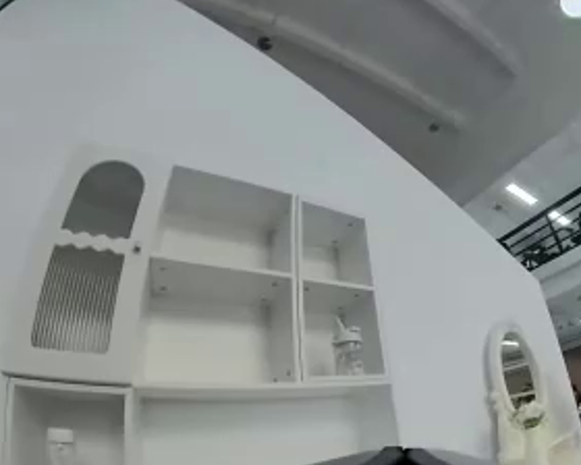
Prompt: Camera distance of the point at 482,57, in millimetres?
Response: 4091 millimetres

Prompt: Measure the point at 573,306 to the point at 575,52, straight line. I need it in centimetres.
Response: 444.3 centimetres

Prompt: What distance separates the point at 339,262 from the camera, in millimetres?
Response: 1268 millimetres

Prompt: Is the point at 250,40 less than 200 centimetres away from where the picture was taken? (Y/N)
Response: N

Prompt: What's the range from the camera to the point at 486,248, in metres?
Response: 1.872 metres

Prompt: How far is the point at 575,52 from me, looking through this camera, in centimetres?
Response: 339.9 centimetres

